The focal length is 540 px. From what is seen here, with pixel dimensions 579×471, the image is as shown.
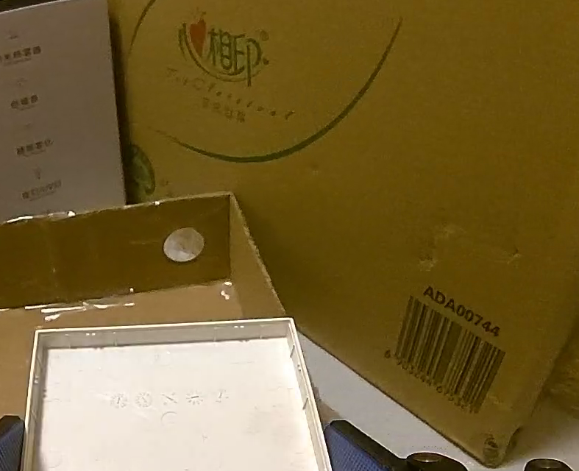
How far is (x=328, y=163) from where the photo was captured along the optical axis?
0.262m

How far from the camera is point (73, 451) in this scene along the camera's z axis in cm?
12.1

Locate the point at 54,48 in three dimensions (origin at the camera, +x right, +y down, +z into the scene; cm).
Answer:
(-14.5, -12.4, 31.8)

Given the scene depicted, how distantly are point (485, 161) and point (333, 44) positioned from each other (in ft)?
0.267

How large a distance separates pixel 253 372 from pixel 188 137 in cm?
21.4

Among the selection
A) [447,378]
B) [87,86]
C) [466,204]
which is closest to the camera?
[466,204]

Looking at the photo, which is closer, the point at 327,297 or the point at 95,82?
the point at 327,297

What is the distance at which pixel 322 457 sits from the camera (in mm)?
129

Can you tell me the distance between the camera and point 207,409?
0.139 m

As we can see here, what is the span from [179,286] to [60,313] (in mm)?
78

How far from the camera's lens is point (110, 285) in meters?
0.327

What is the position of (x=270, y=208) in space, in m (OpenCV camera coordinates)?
(-0.010, -0.015, 0.304)

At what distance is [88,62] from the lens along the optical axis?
0.338 meters

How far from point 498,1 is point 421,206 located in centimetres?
9.3

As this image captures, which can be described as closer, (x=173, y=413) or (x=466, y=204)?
(x=173, y=413)

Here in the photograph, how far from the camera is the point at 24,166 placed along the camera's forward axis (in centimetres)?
33.9

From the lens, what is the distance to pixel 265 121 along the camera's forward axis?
27.9cm

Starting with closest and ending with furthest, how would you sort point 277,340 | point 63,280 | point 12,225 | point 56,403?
point 56,403 → point 277,340 → point 12,225 → point 63,280

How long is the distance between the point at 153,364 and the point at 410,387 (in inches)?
6.70

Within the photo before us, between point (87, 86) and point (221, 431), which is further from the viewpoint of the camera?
point (87, 86)

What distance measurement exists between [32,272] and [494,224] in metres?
0.256

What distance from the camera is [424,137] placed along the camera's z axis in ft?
0.716

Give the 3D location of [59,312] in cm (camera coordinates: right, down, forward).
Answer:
(-14.1, 4.7, 31.7)
